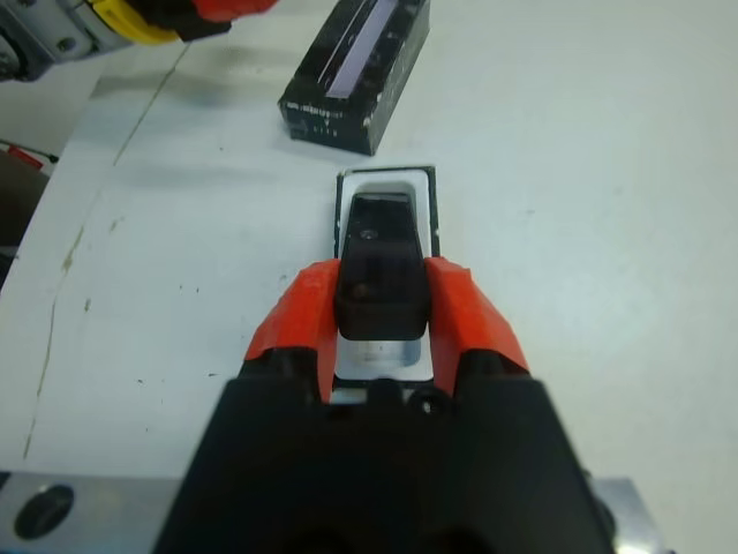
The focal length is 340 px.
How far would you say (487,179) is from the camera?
0.604 ft

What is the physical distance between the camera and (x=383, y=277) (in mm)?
108

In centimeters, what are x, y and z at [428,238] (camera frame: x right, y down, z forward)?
(2.1, -2.7, 15.2)

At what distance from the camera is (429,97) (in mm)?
205

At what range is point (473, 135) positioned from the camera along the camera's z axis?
0.193m

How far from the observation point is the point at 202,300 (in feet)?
0.583

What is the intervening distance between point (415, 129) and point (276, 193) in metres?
0.088

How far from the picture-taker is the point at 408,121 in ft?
0.659

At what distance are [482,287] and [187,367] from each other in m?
0.148

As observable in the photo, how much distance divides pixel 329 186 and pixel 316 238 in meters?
0.033

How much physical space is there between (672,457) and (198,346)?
0.215 meters

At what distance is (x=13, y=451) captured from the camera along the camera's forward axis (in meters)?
0.160

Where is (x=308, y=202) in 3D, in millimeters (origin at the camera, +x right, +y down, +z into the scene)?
(-40, -53, 191)

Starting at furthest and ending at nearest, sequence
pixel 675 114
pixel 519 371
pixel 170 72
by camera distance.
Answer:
pixel 170 72, pixel 675 114, pixel 519 371

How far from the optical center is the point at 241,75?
8.96 inches

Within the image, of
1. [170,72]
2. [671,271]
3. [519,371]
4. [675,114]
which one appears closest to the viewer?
[519,371]

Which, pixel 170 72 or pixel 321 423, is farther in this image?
pixel 170 72

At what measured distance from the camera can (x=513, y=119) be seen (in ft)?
0.636

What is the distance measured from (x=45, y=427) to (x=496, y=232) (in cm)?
24.2

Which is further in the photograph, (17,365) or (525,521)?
(17,365)

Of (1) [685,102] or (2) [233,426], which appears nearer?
(2) [233,426]

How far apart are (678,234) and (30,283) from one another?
0.343 meters

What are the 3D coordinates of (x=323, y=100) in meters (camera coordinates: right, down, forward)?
(-0.030, -0.103, 0.179)
